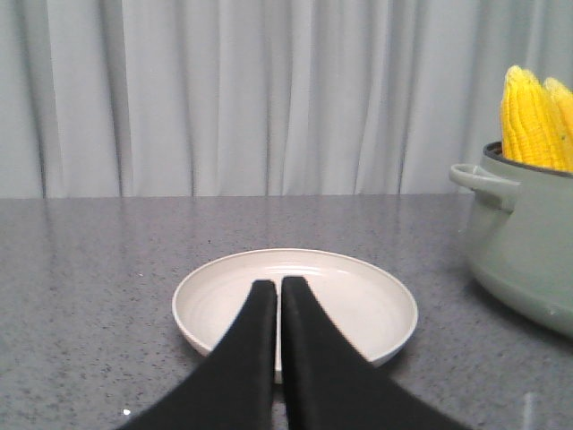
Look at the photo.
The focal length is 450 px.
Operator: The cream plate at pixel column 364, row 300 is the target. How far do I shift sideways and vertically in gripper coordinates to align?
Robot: It's 8.2 cm right and 15.9 cm down.
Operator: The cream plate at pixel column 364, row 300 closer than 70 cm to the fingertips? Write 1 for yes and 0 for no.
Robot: 1
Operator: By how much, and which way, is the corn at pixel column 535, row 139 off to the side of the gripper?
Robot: Should be 23.3 cm right.
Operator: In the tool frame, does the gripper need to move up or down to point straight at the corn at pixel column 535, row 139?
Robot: It's down in the gripper's frame.
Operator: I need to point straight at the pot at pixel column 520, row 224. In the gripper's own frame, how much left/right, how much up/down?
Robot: Move the gripper 19.7 cm right and 8.0 cm down.
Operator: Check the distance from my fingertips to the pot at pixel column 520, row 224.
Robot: It's 30.5 cm.
